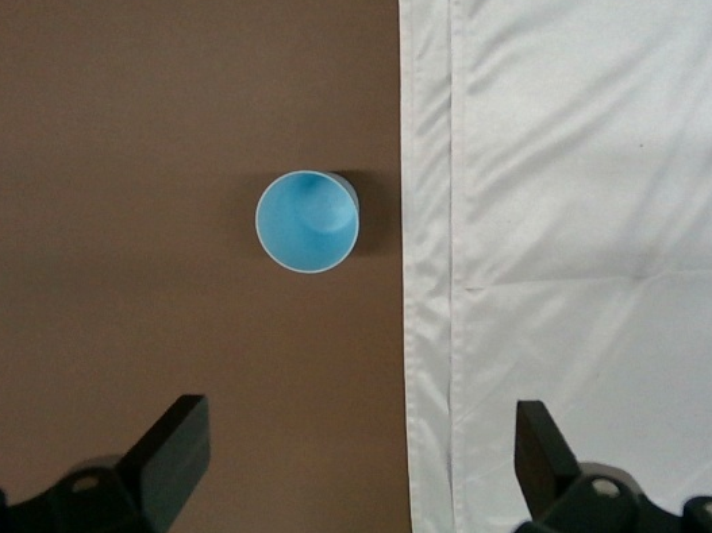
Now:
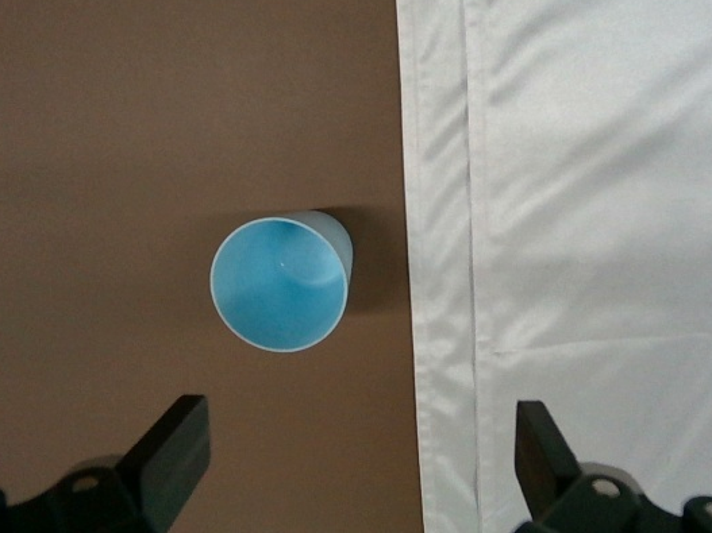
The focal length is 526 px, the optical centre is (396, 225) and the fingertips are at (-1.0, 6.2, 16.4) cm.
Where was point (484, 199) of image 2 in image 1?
[462, 167]
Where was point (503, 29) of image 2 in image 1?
[480, 36]
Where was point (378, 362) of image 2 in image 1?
[375, 294]
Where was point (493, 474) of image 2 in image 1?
[463, 386]
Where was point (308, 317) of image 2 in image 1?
[326, 250]
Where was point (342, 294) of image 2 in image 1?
[352, 235]
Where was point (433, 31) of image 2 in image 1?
[426, 36]
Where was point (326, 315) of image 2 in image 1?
[338, 250]
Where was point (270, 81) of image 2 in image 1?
[298, 69]
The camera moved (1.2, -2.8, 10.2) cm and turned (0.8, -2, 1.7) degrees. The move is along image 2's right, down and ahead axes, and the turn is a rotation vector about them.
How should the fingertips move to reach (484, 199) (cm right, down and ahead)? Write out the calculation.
Same point in image 1: (462, 167)
Lens distortion: small
Without the rotation = (462, 167) rotated by (-0.8, 2, -1.7) degrees = (479, 172)
Disparity in y = 172 - 199 = -27 px
Pixels from centre = 172 - 225 = -53 px
Depth = (focal length * move down - pixels from centre * move ahead) / disparity = (526 * (-2.8) - (-53) * 10.2) / (-27) = (-1472.8 - (-540.6)) / (-27) = -932.2 / (-27) = 34.5 cm
Right of the camera = (x - centre x) * depth / focal length = (484 - 396) * 34.5 / 526 = 5.8 cm
Down from the camera = (y - centre y) * depth / focal length = (199 - 225) * 34.5 / 526 = -1.7 cm
Offset = (right, down, depth) - fingertips = (5.8, -1.7, 34.5) - (-1.0, 6.2, 16.4) = (6.8, -7.9, 18.1) cm
Between the fingers? no
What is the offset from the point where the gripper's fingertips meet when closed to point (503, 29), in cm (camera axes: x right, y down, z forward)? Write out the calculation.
Same point in image 1: (480, 36)
Lens distortion: small, but the point shifts too little to triangulate reliably
Depth: about 32.4 cm
Right of the camera: about 6.7 cm
Down from the camera: about -12.2 cm
Offset = (right, down, depth) - fingertips = (6.7, -12.2, 32.4) - (-1.0, 6.2, 16.4) = (7.7, -18.4, 16.0) cm
Between the fingers? no
